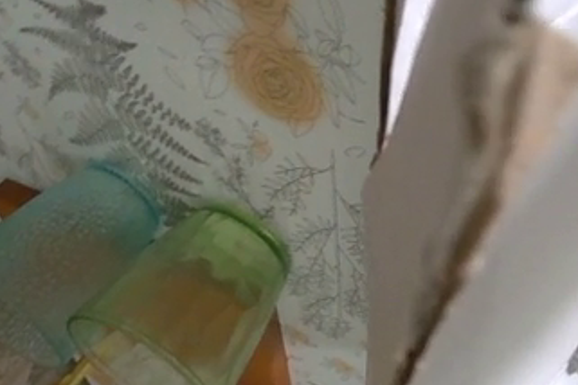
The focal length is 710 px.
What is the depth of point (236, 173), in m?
0.346
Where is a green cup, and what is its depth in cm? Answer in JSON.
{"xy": [171, 331], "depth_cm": 30.8}
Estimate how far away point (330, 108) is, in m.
0.284
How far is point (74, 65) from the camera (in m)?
0.344
